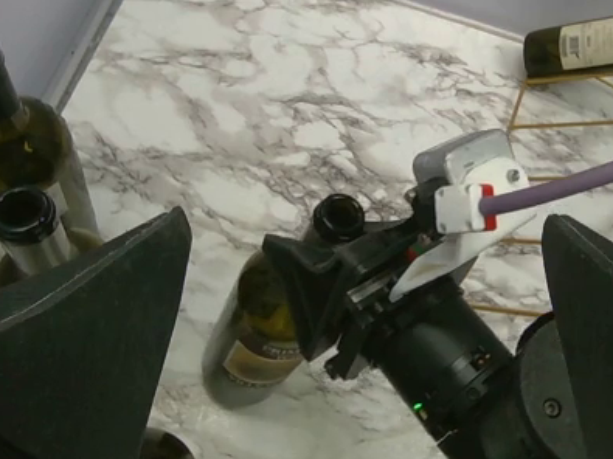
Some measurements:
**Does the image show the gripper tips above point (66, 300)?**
Yes.

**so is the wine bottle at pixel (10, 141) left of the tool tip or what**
yes

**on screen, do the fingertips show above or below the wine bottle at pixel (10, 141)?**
The fingertips appear below the wine bottle at pixel (10, 141) in the photo.

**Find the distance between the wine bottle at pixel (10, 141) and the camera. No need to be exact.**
Looks like 15 inches.

